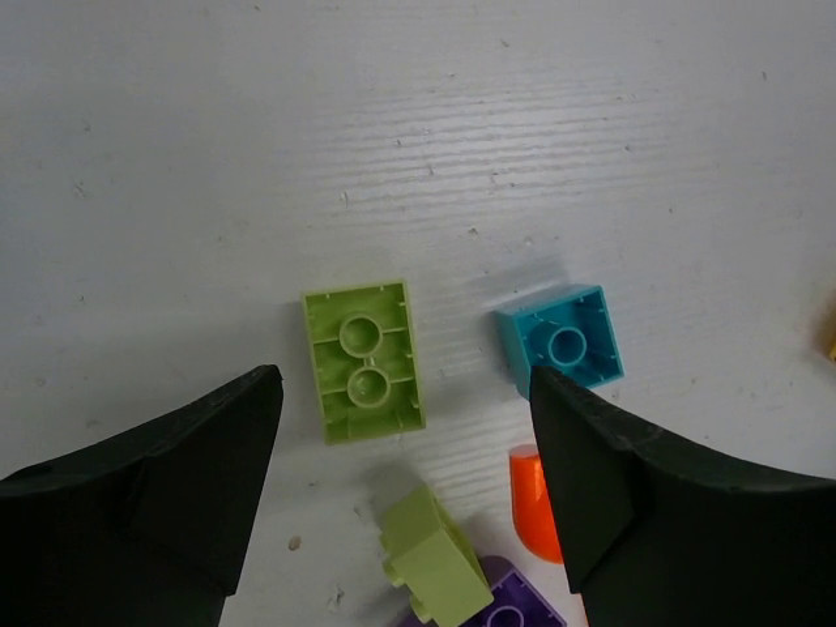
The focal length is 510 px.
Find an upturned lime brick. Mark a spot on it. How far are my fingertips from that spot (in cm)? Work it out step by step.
Where the fingertips would meet: at (401, 376), depth ≈ 14.9 cm
Upturned lime brick: at (367, 365), depth ≈ 15.5 cm
Ahead = object depth − fingertip depth = 15.5 − 14.9 = 0.6 cm
Right of the fingertips ≈ -1.1 cm
Down from the fingertips ≈ -0.3 cm
Straight-line distance = √(ahead² + right² + down²) = √(0.6² + (-1.1)² + (-0.3)²) = 1.3 cm
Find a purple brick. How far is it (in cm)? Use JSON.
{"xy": [516, 605], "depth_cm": 17.2}
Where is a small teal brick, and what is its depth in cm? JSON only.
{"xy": [562, 342], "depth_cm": 17.0}
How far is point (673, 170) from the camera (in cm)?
18.6
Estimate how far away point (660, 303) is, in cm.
19.1
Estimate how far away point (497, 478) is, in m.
0.189
